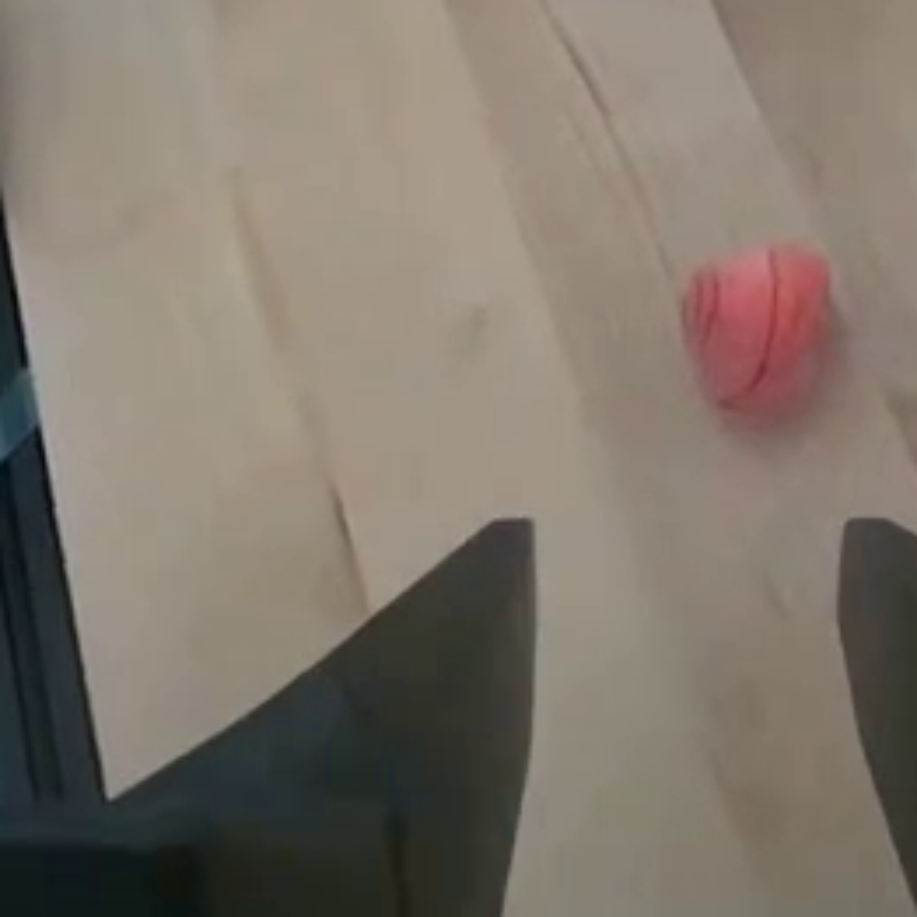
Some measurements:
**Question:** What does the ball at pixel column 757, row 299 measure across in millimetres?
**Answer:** 21 millimeters.

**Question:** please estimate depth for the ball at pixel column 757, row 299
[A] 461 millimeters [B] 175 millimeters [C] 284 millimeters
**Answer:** [B]

